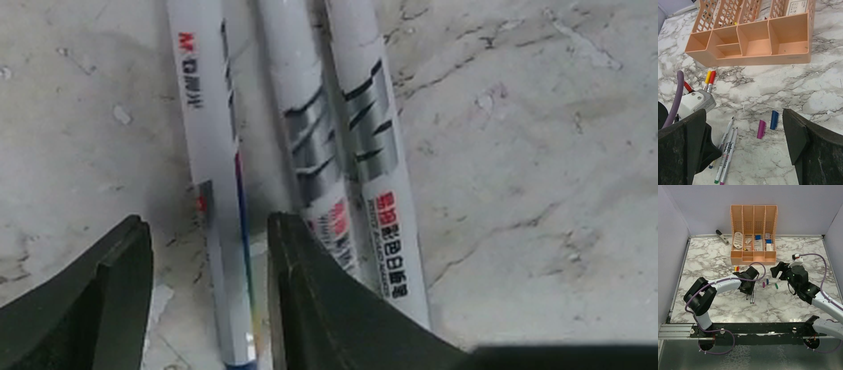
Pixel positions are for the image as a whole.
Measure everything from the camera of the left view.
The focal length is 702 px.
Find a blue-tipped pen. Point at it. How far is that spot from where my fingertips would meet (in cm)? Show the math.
Where the fingertips would meet: pixel (208, 228), depth ~ 14.9 cm
Blue-tipped pen: pixel (200, 61), depth ~ 13.0 cm
Ahead = object depth - fingertip depth = 13.0 - 14.9 = -1.9 cm
Right of the fingertips ~ 0.0 cm
Down from the fingertips ~ -3.3 cm
Straight-line distance = sqrt(ahead**2 + right**2 + down**2) = sqrt((-1.9)**2 + 0.0**2 + (-3.3)**2) = 3.8 cm
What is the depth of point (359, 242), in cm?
16.3
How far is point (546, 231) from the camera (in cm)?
16.7
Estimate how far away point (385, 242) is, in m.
0.152
